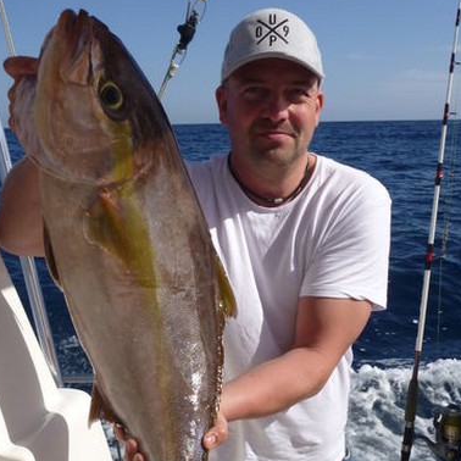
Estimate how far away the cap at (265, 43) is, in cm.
103.5
